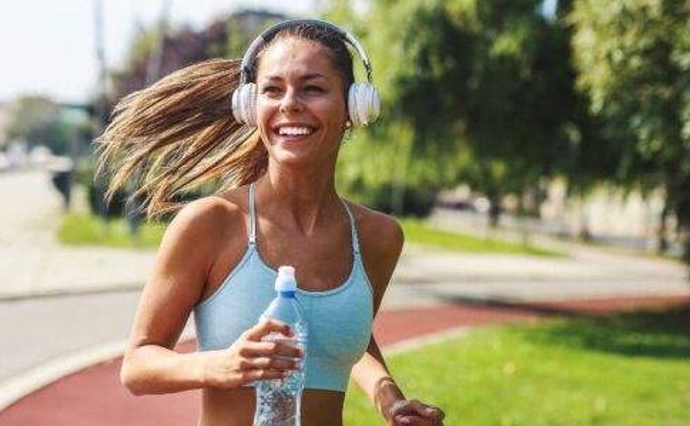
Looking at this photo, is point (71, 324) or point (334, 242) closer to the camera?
point (334, 242)

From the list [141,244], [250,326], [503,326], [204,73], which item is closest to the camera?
[250,326]

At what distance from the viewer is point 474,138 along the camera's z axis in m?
14.1

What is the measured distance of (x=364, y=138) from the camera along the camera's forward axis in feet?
47.0

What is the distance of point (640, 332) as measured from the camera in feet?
46.4

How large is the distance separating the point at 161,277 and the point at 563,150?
12.3m

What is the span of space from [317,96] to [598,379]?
27.0 ft

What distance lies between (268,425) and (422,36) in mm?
11614

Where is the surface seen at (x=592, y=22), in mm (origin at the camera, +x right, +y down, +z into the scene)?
(1897, -1466, 7338)

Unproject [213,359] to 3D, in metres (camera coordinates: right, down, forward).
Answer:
(-0.26, 0.29, 1.94)

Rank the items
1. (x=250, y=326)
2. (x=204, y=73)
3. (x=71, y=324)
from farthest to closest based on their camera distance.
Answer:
(x=71, y=324) > (x=204, y=73) > (x=250, y=326)

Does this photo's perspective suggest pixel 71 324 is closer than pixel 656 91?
No

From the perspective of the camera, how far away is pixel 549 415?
310 inches

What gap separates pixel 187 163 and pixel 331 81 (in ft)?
2.09

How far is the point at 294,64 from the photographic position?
7.49 ft

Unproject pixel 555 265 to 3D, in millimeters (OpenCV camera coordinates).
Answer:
(6123, 1533, 27761)

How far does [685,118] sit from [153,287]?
18.9 ft

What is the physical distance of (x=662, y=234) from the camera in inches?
581

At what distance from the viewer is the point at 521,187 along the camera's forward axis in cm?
1560

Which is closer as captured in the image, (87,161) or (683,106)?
(683,106)

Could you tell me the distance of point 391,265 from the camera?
2.57m

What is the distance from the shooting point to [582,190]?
14.6m

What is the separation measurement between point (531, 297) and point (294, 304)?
1757 cm
